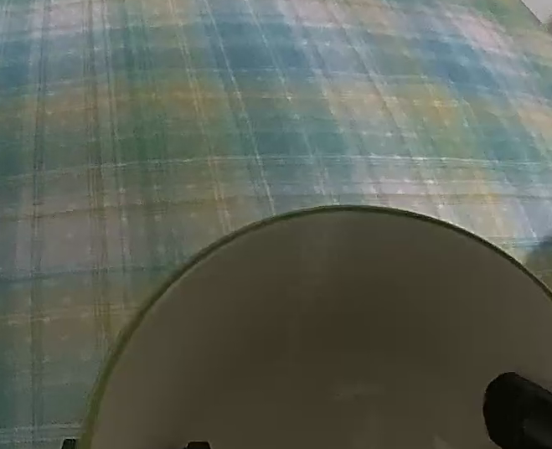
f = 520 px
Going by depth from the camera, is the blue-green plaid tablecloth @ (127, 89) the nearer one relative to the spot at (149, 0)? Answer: yes
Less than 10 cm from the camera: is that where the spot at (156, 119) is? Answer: no
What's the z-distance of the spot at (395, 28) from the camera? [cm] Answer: about 38.4 cm
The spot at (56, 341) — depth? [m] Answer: about 0.195 m
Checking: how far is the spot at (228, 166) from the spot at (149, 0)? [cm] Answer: about 16.9 cm
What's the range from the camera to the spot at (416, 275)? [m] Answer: about 0.134 m
